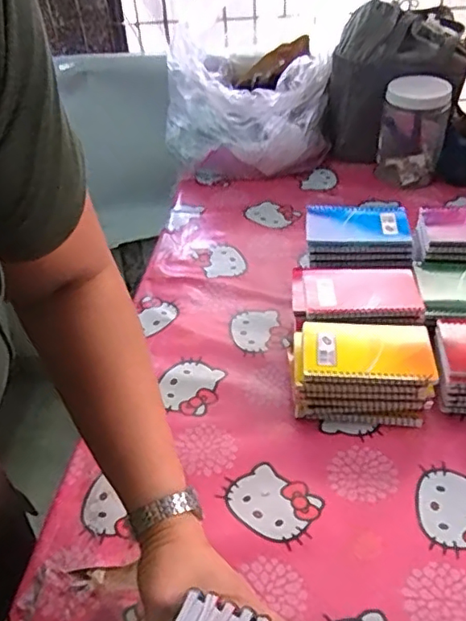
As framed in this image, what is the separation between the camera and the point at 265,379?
26.31 inches

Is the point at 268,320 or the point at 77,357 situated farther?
the point at 268,320

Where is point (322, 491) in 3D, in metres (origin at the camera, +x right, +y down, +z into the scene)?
(0.087, 0.177, 0.552)

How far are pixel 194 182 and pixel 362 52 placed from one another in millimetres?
348

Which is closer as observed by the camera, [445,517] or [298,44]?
[445,517]

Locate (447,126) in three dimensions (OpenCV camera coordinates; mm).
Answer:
(358, -307, 963)

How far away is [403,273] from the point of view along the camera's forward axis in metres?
0.706

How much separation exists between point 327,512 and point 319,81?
2.417 ft

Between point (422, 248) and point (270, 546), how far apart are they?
1.395 feet

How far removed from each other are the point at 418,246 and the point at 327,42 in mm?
513

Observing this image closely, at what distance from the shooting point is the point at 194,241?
883 millimetres

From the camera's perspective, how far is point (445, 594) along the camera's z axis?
474 mm

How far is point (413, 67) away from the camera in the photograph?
91.7 cm

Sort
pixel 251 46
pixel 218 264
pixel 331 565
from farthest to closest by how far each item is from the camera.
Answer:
pixel 251 46 → pixel 218 264 → pixel 331 565

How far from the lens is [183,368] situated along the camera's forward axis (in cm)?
68.0

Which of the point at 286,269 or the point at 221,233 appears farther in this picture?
the point at 221,233

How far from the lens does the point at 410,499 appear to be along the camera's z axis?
0.543 metres

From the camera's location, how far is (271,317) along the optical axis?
0.744 metres

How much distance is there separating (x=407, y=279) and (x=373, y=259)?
5.4 cm

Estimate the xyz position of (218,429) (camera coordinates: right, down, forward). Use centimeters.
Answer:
(-1.6, 12.9, 61.2)

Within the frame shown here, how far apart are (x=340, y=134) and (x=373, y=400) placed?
1.916 ft

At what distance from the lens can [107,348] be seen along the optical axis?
1.418ft

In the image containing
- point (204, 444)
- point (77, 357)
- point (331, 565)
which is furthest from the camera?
point (204, 444)
